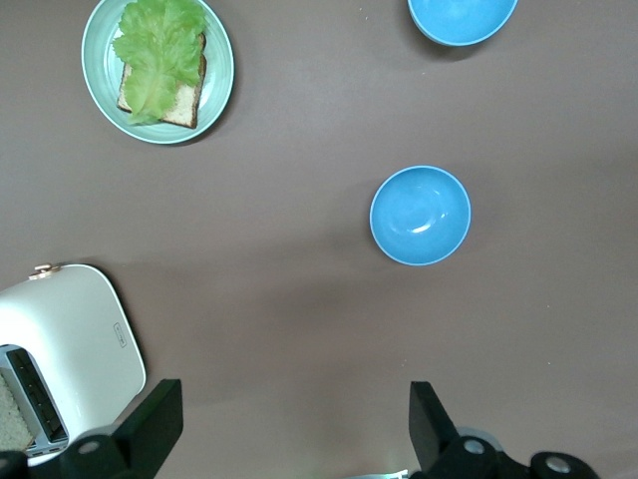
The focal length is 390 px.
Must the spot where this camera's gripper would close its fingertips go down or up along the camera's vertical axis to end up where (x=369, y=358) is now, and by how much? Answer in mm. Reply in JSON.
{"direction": "down", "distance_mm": 121}

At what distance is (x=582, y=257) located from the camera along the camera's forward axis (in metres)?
0.572

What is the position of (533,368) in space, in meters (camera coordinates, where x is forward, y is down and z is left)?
(0.616, 0.201, -0.340)

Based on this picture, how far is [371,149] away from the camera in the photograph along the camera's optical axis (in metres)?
0.541

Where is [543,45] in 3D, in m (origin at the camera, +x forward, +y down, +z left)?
(0.505, -0.261, -0.292)

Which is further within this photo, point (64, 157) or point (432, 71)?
point (64, 157)

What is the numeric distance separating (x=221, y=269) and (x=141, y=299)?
14.0cm

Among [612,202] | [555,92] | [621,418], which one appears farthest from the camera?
[621,418]

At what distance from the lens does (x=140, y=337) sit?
0.617 meters

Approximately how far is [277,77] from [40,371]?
465mm

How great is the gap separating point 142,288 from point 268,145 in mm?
297

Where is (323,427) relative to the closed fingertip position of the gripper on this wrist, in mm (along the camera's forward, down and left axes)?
(486, 248, -13)

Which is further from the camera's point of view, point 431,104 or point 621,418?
point 621,418

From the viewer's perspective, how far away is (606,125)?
526 mm

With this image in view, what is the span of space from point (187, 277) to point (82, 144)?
0.793ft

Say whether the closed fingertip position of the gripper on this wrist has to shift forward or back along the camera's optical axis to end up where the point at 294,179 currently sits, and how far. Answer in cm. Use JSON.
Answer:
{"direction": "forward", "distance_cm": 38.9}

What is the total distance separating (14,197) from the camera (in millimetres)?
566

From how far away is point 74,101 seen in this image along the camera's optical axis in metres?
0.533

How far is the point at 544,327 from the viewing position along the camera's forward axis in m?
0.599

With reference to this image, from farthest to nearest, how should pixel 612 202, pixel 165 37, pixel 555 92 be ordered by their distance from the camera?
pixel 612 202
pixel 555 92
pixel 165 37

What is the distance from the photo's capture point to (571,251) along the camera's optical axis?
0.570 meters

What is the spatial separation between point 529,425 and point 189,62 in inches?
29.96

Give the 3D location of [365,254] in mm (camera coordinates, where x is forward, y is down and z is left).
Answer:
(577, 17, -64)

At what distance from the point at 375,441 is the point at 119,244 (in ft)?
1.722

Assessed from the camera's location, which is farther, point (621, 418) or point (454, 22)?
point (621, 418)

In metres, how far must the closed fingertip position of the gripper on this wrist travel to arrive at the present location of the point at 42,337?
0.414

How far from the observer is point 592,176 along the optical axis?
21.39 inches
